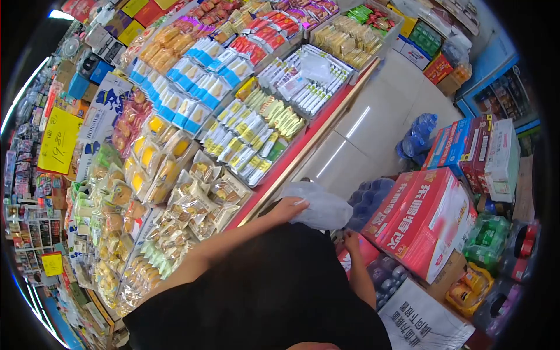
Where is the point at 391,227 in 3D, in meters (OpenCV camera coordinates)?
(0.492, 0.199, 0.606)

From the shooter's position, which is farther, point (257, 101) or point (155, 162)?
point (257, 101)

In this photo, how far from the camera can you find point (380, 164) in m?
1.344

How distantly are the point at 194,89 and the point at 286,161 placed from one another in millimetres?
438

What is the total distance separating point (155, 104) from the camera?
48.1 cm

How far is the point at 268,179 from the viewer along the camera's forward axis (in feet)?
2.278

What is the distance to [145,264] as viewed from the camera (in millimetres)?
629

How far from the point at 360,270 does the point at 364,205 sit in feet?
2.101

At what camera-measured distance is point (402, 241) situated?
0.495 meters

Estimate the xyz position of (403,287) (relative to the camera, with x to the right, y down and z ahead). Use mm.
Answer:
(458, 381, 415)

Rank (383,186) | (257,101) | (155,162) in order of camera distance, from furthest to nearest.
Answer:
1. (383,186)
2. (257,101)
3. (155,162)

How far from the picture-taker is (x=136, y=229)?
63.8cm

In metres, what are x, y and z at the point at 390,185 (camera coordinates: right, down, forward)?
(0.653, 0.033, 0.840)

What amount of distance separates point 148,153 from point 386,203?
3.448 feet

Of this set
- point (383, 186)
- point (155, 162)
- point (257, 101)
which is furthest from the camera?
point (383, 186)

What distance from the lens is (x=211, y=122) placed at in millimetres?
570

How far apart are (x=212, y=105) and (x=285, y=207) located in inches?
15.10

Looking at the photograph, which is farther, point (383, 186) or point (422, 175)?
point (383, 186)

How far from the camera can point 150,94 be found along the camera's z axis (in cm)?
49.1

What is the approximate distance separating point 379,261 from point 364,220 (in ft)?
1.019

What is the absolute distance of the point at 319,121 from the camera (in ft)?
2.278

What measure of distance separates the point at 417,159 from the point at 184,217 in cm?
175.3

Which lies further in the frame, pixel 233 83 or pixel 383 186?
pixel 383 186
